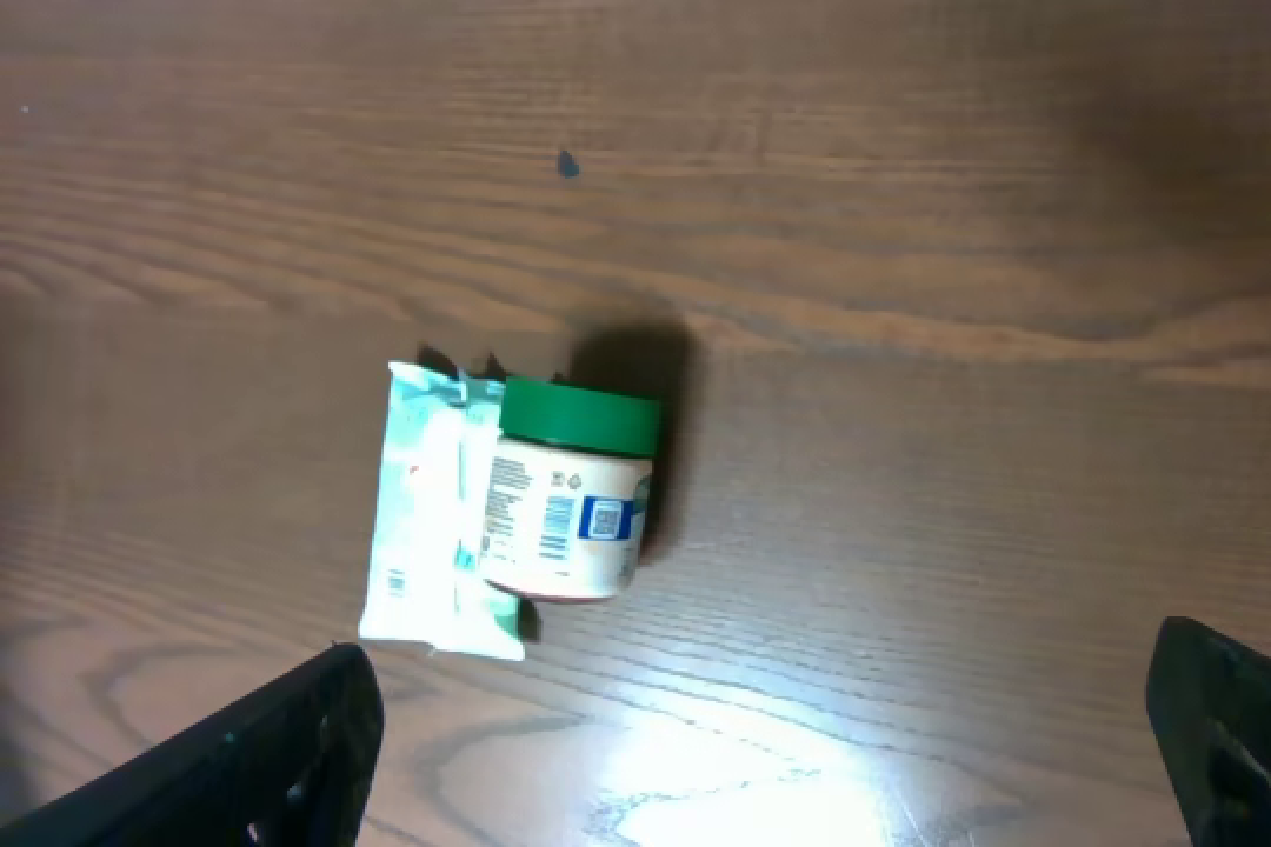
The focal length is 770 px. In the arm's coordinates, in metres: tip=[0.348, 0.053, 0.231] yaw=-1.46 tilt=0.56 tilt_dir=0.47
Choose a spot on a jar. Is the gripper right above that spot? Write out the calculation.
Jar: pixel (570, 497)
Spot straight below the gripper: (871, 550)
Gap right in the image ≈ -0.109 m
Gap up in the image ≈ 0.023 m
Image right, in the arm's axes = (cos(yaw), sin(yaw)) = (cos(-1.46), sin(-1.46)) = (0.111, -0.994)
Image up, in the arm's axes = (-sin(yaw), cos(yaw)) = (0.994, 0.111)
Move = gap right · image right + gap up · image up = -0.109 · (0.111, -0.994) + 0.023 · (0.994, 0.111) = (0.011, 0.111) m
Goal = tip + move = (0.348, 0.053) + (0.011, 0.111) = (0.359, 0.164) m
Distance to move = √(0.011² + 0.111²) = 0.112 m
Lined up (within 0.02 m)? 0.112 ≥ 0.02, so no
